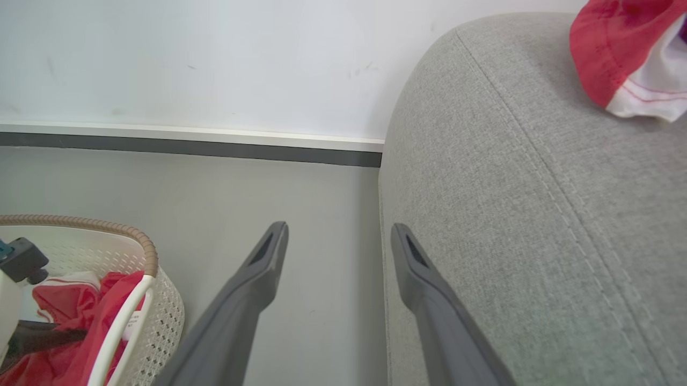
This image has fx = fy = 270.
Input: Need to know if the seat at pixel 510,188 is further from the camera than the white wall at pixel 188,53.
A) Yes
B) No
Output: B) No
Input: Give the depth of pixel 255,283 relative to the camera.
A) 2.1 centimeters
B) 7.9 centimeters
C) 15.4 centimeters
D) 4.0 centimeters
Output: B) 7.9 centimeters
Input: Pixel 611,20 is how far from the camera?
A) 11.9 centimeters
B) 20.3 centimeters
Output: A) 11.9 centimeters
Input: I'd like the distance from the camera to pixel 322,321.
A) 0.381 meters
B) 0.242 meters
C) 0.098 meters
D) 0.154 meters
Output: A) 0.381 meters
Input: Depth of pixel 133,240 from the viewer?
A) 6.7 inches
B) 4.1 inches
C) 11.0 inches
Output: C) 11.0 inches
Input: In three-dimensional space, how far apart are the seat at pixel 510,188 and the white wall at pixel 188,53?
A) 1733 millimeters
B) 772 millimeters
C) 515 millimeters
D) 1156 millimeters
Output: C) 515 millimeters
